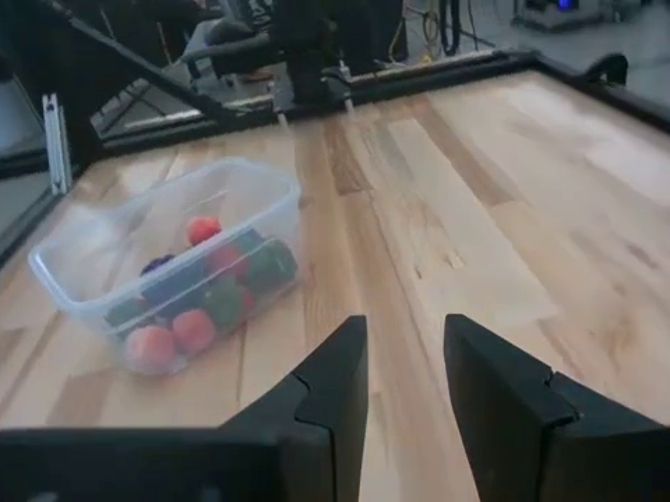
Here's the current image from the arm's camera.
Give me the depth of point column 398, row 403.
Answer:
26.4 centimetres
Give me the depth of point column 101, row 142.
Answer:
72.7 centimetres
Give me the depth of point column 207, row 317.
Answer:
32.2 centimetres
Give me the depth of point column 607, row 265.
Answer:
32.1 centimetres
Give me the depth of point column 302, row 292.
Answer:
36.7 centimetres
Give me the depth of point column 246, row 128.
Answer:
73.1 centimetres
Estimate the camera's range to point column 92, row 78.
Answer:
69.1 centimetres
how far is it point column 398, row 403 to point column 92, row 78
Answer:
67.6 centimetres
